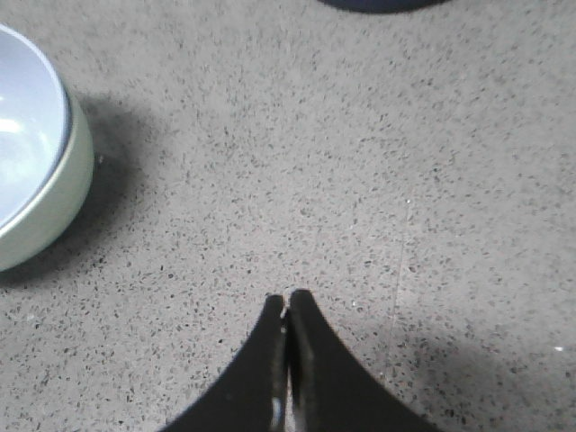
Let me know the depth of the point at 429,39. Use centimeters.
28.8 centimeters.
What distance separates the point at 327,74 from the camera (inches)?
11.3 inches.
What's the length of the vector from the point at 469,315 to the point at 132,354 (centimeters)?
16.3 centimeters.
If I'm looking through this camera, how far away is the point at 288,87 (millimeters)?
288 millimeters.
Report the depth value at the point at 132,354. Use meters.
0.221 meters.
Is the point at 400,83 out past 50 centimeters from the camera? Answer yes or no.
No.
